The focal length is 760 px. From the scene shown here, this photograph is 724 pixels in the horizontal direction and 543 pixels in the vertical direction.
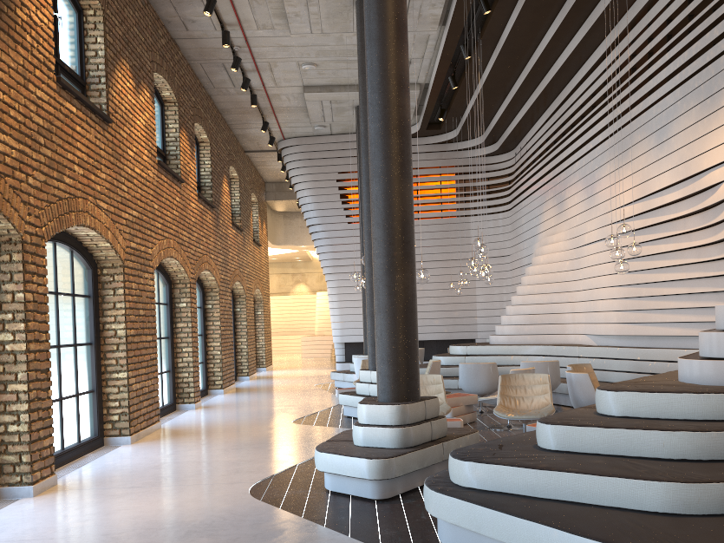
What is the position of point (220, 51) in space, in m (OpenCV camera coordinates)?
(-2.43, -3.76, 13.56)

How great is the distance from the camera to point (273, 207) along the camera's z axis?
31149 millimetres

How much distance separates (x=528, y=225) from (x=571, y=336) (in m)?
4.01

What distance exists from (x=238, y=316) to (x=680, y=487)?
16966mm

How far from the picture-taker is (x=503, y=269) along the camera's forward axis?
18437mm

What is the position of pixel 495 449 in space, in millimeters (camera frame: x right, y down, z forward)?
(858, 1144, 4819)

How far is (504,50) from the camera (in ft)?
42.0

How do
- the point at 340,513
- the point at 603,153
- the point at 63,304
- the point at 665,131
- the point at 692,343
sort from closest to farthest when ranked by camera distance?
the point at 340,513
the point at 63,304
the point at 665,131
the point at 692,343
the point at 603,153

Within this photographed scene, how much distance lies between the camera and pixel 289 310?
125 ft

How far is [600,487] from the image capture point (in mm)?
3937

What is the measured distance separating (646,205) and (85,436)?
7.46 metres

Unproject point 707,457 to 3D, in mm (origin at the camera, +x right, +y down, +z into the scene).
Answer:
(1921, 1033, 4141)

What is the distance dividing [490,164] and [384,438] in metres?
14.0

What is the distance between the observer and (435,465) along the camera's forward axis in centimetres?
647

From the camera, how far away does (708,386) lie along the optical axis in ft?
15.8

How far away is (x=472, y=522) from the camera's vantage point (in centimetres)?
416

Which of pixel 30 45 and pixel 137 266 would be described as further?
pixel 137 266

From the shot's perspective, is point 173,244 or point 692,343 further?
point 173,244

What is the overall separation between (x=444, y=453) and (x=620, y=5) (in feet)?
22.3

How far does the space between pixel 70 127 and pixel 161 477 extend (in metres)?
3.67

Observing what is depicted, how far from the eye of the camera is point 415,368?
6.51 metres

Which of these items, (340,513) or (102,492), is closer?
(340,513)

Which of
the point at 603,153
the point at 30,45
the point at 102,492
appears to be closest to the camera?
the point at 102,492
